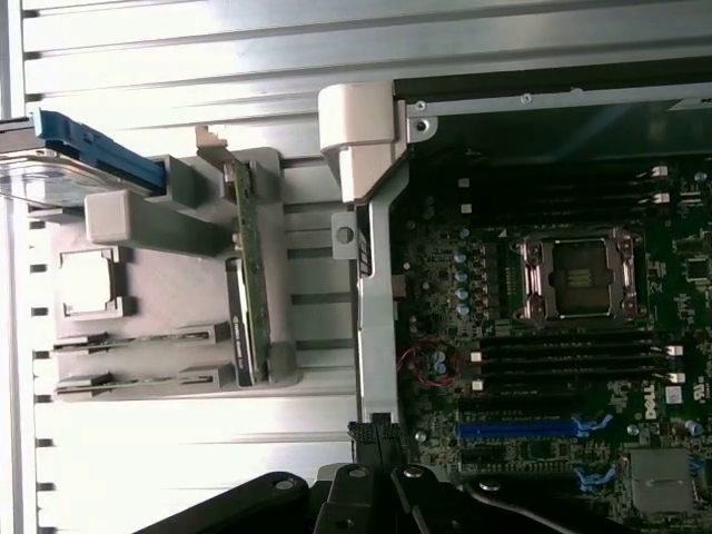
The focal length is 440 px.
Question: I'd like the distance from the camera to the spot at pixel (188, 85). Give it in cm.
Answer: roughly 39.9 cm

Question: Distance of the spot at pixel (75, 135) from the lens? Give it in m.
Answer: roughly 0.247 m

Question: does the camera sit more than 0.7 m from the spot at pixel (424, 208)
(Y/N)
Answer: N

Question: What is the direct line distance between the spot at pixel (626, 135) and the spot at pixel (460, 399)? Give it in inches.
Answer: roughly 8.8 in

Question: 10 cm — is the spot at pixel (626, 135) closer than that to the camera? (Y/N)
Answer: N

